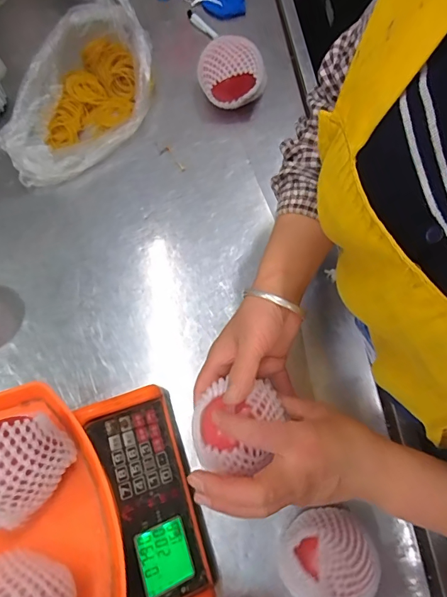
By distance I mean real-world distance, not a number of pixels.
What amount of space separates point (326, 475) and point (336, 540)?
0.14m

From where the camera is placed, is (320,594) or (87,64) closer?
(320,594)

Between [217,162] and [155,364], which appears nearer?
[155,364]

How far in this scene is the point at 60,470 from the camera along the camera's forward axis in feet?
1.16

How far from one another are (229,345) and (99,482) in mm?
176

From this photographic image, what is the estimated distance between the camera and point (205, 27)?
0.66 meters

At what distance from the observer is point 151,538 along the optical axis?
425 mm

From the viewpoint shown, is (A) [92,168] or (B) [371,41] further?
(A) [92,168]

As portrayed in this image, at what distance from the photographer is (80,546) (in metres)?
0.38

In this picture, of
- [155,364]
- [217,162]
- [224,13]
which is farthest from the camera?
[224,13]

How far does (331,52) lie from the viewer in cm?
35.9

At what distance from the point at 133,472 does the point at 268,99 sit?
551mm

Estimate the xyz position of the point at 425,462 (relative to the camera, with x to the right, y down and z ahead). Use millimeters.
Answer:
(158, 128, 319)

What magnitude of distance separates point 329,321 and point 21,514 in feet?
1.31

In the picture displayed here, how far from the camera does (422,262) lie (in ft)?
0.72

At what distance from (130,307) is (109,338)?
0.160 feet

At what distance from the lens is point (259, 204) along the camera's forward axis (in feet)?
1.93

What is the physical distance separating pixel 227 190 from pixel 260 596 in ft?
1.67

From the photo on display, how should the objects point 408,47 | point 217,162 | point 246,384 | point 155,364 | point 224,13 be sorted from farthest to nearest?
point 224,13 → point 217,162 → point 155,364 → point 246,384 → point 408,47

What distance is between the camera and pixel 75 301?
0.56 metres

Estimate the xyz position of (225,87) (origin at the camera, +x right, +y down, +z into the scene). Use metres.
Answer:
(0.003, -0.299, 0.576)

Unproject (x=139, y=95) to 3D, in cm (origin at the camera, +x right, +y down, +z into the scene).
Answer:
(-12.2, -29.5, 59.4)

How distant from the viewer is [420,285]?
0.731 feet
